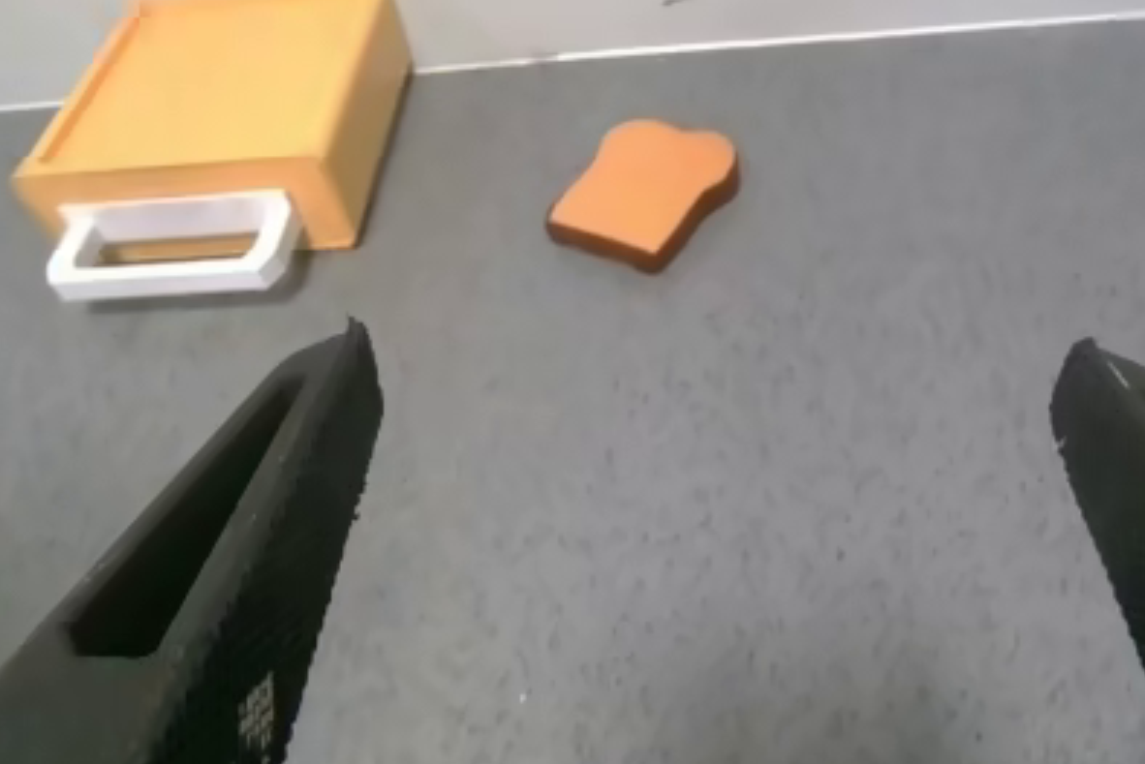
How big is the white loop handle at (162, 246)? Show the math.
Physical size: about 15.0 cm
Edge pixels: (54, 255), (298, 237)
Size in pixels = sqrt((298 - 54)^2 + (255 - 237)^2) = 245 px
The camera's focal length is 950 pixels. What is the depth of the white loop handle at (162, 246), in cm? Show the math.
Distance from the camera = focal length * physical size / size in pixels = 950 * 15.0 / 245 = 58.2 cm
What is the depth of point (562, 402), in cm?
51.7
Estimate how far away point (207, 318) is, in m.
0.59
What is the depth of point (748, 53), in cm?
70.9
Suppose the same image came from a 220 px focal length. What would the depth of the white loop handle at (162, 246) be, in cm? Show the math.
Distance from the camera = focal length * physical size / size in pixels = 220 * 15.0 / 245 = 13.5 cm
